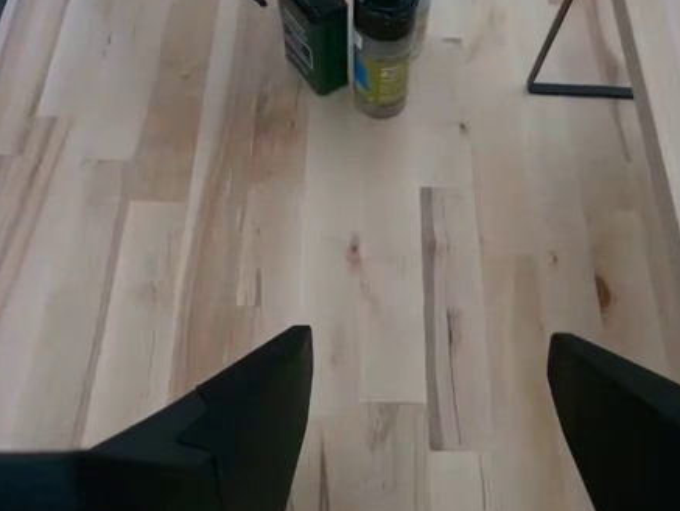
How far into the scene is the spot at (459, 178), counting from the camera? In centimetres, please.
It's about 39.9 centimetres away.
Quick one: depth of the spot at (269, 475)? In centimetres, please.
Depth: 8.0 centimetres.
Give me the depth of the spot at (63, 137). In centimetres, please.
42.1 centimetres, roughly.
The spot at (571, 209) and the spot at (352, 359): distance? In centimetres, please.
~21.0 centimetres
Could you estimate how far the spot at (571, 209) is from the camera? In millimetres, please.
I'd say 386 millimetres.
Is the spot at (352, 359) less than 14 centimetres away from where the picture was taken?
no
